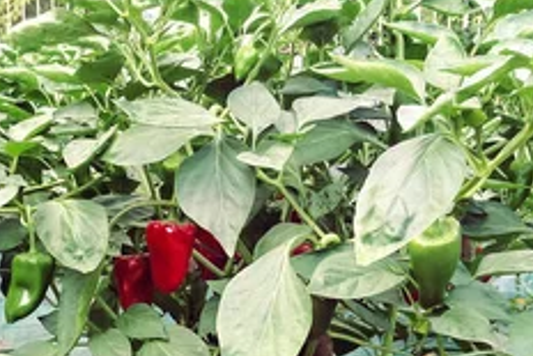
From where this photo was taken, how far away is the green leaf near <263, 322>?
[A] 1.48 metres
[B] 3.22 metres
A
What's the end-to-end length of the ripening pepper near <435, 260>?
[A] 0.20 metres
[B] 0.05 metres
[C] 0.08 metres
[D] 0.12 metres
C
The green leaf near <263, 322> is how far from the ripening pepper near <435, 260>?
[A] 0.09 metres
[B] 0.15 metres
B
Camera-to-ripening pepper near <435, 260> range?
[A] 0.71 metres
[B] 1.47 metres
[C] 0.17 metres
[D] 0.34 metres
B
